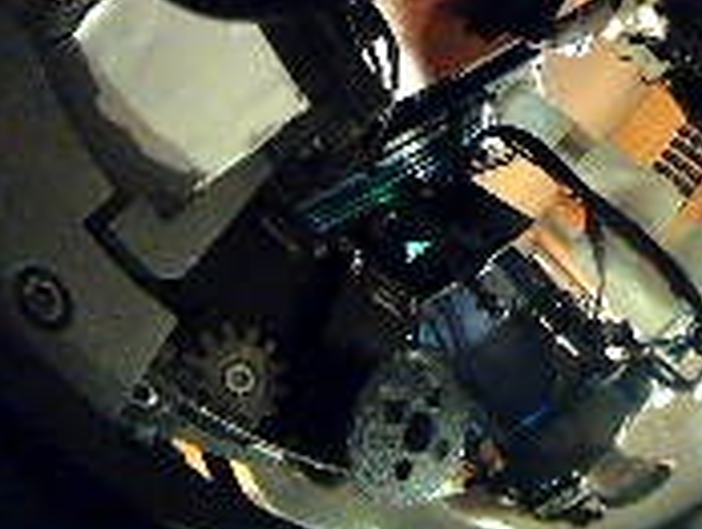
The point at 538,131 is at a depth of 37.1 cm.
The point at 417,187 is at a depth of 53.2 cm.
The camera's distance to the point at 457,203 comes out to 56.4 cm.
In this image, the depth of the point at 659,50 is roughly 15.1 cm.
The point at 667,102 is at a depth of 277.1 cm.
In this image, the depth of the point at 554,78 is roughly 160.8 cm.
